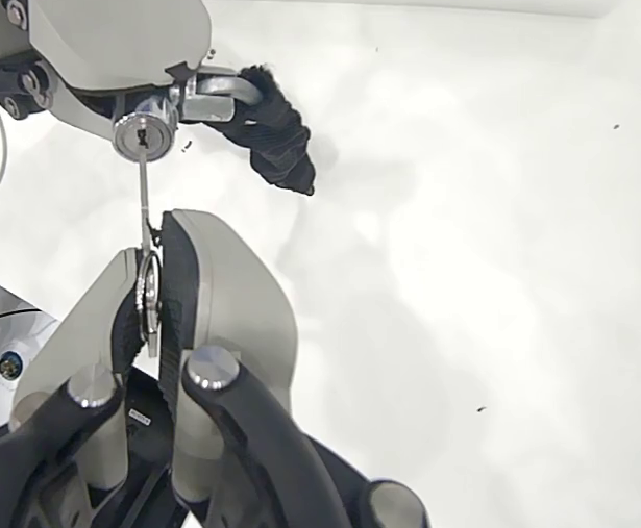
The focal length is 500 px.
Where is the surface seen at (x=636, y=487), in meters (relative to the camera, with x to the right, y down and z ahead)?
(0.230, 0.165, 0.432)

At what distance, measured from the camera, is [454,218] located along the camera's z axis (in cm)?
42.4

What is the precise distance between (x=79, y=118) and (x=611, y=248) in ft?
1.276

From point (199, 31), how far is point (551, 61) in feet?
1.121

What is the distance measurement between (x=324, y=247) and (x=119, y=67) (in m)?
0.316

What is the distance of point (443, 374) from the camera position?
0.435 metres

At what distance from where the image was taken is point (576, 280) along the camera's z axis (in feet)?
1.384

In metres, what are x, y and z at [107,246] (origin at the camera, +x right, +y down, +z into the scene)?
(-0.198, -0.017, 0.443)

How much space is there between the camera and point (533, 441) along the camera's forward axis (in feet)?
1.426

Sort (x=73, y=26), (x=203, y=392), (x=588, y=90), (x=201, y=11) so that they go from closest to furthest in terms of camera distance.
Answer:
(x=203, y=392) < (x=73, y=26) < (x=201, y=11) < (x=588, y=90)

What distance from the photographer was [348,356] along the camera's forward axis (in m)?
0.439

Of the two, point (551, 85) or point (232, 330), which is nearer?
point (232, 330)

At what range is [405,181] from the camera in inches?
16.67

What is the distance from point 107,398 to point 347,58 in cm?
39.4

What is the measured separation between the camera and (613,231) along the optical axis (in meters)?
0.417

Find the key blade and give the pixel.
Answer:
[144,191]

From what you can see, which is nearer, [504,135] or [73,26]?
[73,26]

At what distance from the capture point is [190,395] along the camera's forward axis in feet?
0.269
